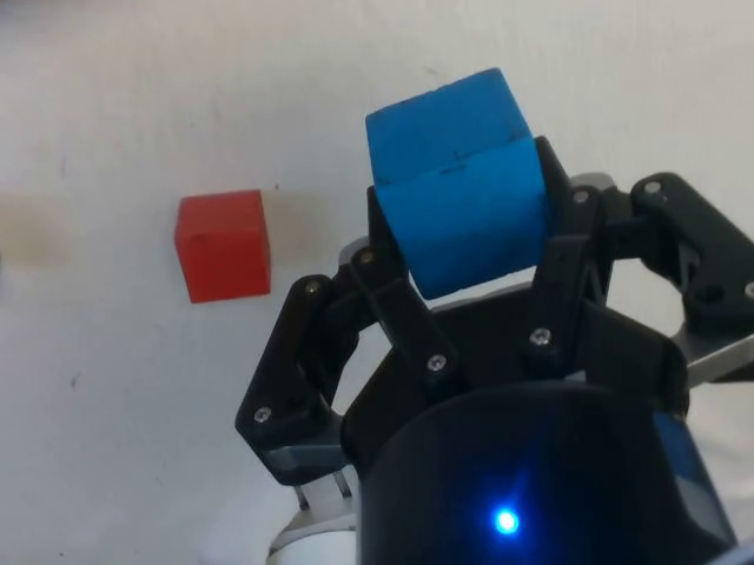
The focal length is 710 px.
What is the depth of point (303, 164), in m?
0.448
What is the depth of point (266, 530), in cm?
65.8
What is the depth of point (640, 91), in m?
0.448
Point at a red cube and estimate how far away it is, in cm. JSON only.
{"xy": [220, 230], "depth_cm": 41.6}
